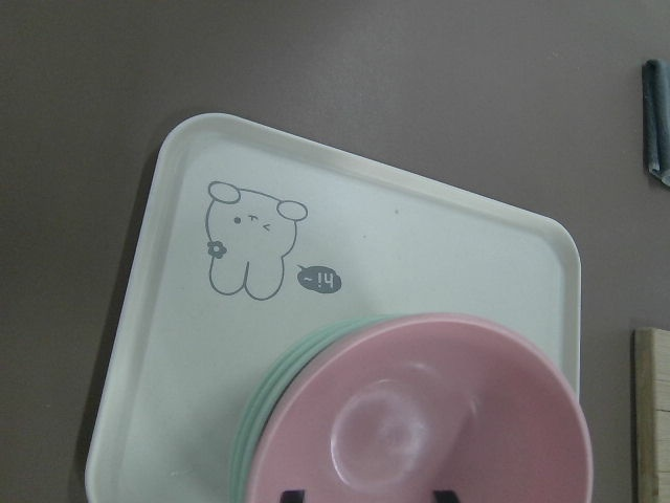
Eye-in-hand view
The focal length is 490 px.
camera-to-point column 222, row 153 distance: 28 cm
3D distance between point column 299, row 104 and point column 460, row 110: 13 cm
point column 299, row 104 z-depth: 30 cm
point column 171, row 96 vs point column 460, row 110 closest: point column 171, row 96
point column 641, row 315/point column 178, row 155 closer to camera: point column 178, row 155
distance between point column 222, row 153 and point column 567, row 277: 27 cm
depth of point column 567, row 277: 37 cm
